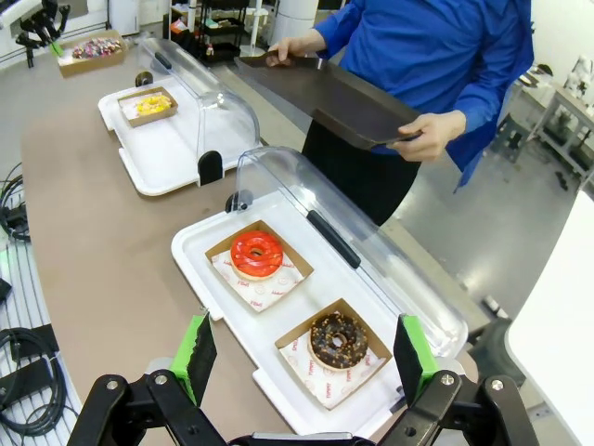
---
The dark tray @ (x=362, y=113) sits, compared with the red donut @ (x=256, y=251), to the right in the photo.
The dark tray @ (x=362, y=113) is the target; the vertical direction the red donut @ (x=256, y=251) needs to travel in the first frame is up.
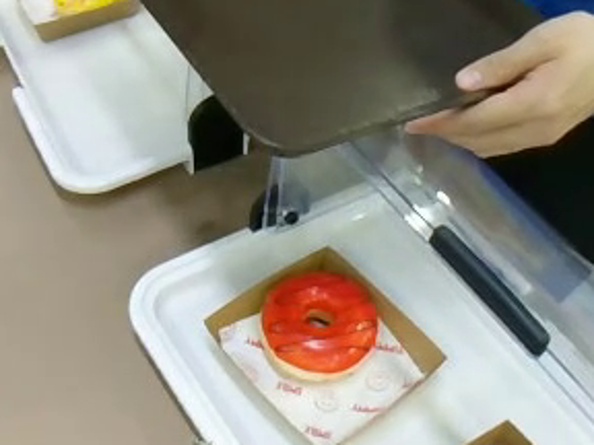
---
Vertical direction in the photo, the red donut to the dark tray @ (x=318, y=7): up.
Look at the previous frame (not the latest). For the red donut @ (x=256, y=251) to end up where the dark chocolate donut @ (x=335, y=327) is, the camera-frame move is 129 mm right, 115 mm down and 63 mm back.
